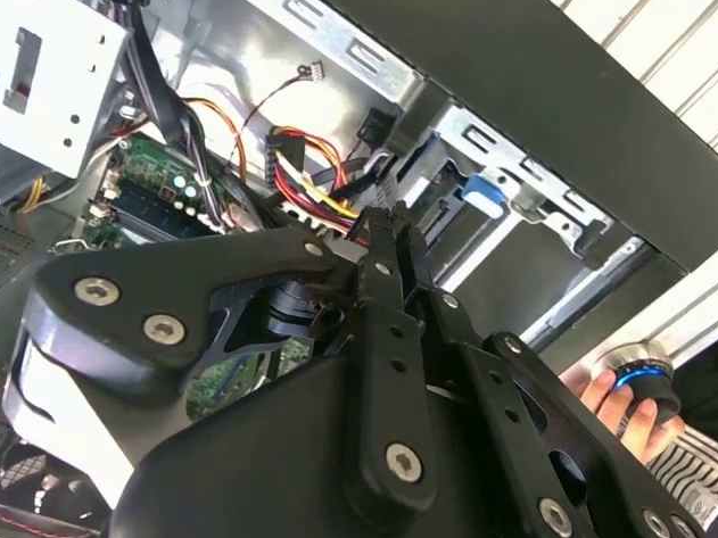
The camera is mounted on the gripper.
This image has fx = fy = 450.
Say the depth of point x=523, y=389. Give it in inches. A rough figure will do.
4 inches

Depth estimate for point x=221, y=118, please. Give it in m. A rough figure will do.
0.31 metres

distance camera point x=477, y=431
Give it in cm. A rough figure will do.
8 centimetres

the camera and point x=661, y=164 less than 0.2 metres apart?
Yes

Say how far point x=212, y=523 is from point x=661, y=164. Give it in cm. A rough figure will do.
17 centimetres

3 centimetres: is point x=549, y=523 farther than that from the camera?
Yes

